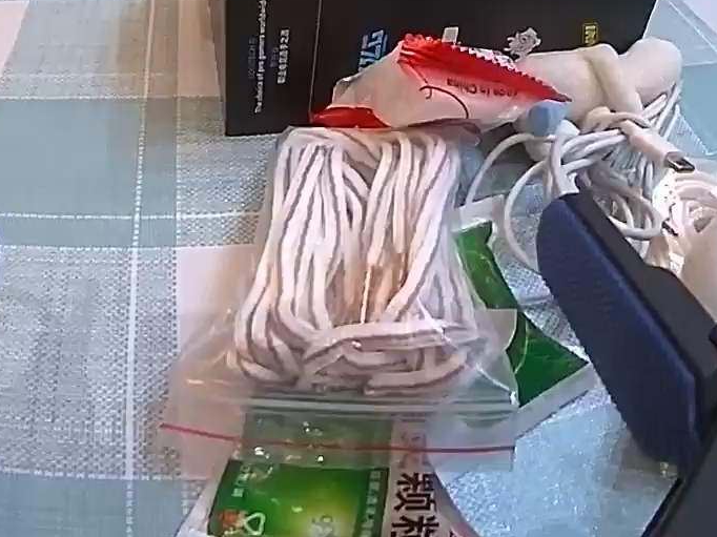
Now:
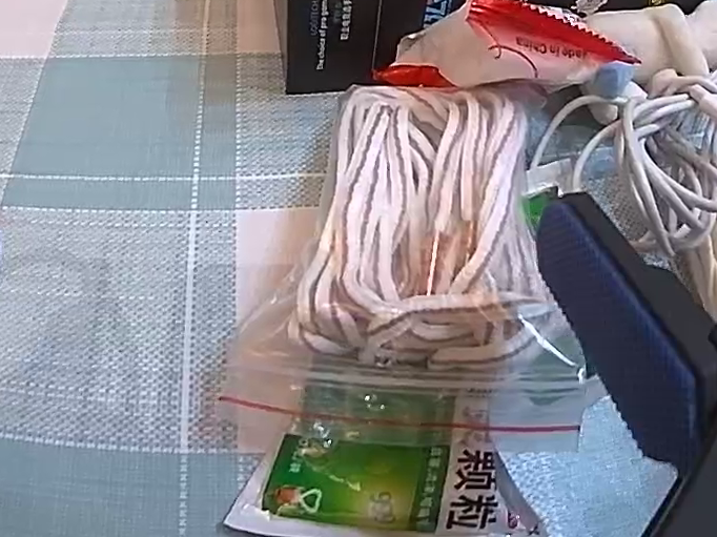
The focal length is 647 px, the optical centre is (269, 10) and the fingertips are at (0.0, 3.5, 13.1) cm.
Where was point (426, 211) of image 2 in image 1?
[359, 246]
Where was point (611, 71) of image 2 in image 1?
[543, 110]
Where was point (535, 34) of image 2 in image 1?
[466, 75]
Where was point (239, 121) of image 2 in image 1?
[178, 162]
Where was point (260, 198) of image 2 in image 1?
[198, 235]
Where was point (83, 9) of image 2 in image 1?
[28, 53]
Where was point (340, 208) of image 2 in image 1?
[275, 243]
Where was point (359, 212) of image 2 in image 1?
[293, 247]
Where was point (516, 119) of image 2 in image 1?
[448, 157]
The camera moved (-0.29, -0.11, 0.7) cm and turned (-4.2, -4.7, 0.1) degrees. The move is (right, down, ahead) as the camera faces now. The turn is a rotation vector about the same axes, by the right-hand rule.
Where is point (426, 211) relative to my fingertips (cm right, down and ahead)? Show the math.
Same point in image 1: (359, 246)
Lens distortion: too large to triangulate
Depth ≈ 14.7 cm
Right of the camera ≈ 3.8 cm
Down from the camera ≈ 4.8 cm
From the fingertips = (right, down, depth) − fingertips = (3.8, 4.8, 14.7) − (0.0, 3.5, 13.1) = (3.8, 1.3, 1.6) cm
Between the fingers? maybe
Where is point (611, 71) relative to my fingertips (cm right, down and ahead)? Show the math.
Same point in image 1: (543, 110)
Lens distortion: too large to triangulate
Depth ≈ 19.0 cm
Right of the camera ≈ 11.2 cm
Down from the camera ≈ 2.0 cm
From the fingertips = (right, down, depth) − fingertips = (11.2, 2.0, 19.0) − (0.0, 3.5, 13.1) = (11.2, -1.5, 5.9) cm
Between the fingers? no
